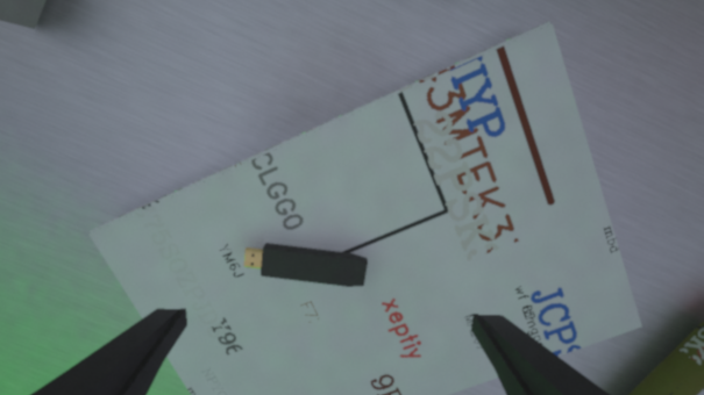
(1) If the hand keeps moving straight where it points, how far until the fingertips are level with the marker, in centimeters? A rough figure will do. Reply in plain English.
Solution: Still 4 cm.
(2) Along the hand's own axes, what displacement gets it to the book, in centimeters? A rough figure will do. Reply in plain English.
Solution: 4 cm right, 1 cm up and 4 cm forward, relative to the hand.
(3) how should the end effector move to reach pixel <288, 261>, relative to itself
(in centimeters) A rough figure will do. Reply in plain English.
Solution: It's 2 cm left, 0 cm up and 3 cm forward.
